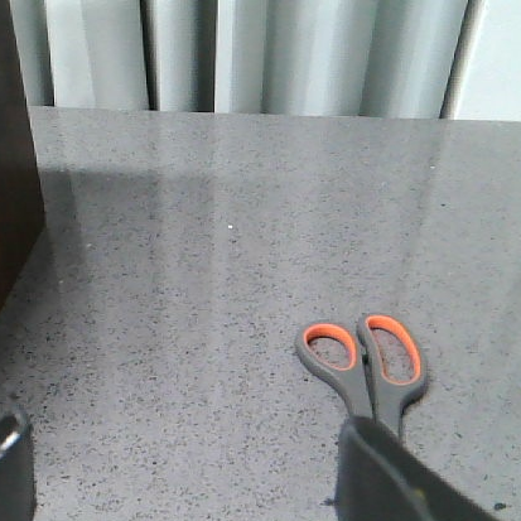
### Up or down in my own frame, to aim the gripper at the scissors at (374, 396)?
down

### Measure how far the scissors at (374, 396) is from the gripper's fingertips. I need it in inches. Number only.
10.6

